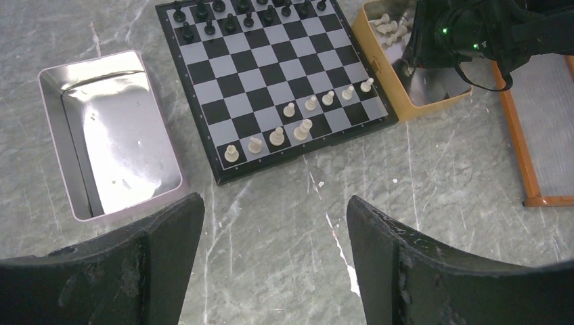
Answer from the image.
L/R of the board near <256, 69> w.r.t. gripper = left
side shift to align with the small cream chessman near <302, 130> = right 25 mm
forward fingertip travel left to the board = 292 mm
